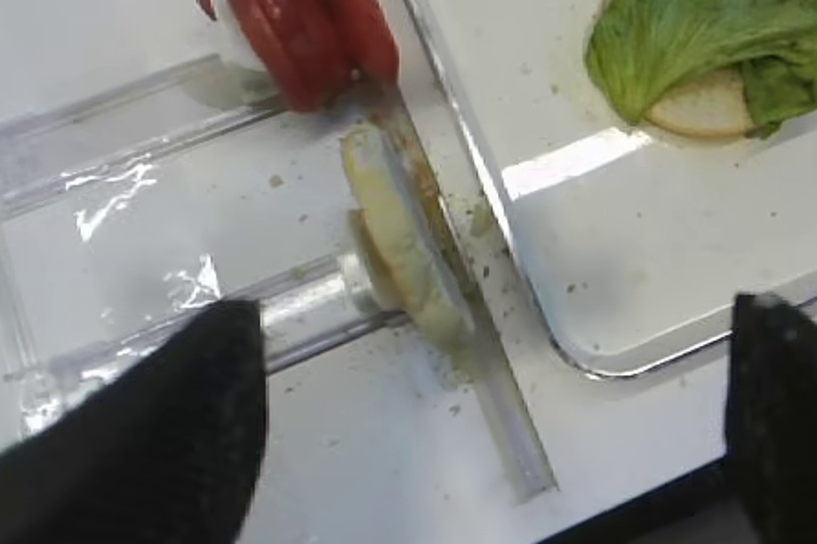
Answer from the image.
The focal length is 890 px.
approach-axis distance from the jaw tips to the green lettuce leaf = 10.5 inches
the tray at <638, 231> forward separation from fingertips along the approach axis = 9.3 inches
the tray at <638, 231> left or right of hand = Right
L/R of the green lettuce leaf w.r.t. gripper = Right
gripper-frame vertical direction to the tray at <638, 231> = Down
